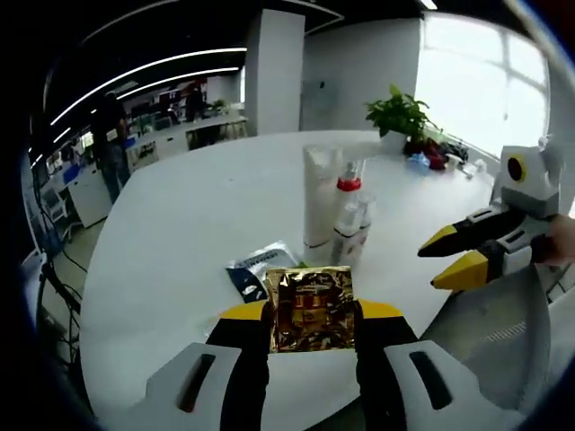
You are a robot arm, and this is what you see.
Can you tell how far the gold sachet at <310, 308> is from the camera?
11.9 centimeters

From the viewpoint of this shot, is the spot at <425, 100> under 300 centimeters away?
Yes

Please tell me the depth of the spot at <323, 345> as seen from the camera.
10.6 centimeters

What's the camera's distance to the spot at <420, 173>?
71.2 centimeters

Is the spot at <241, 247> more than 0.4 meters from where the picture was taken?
No

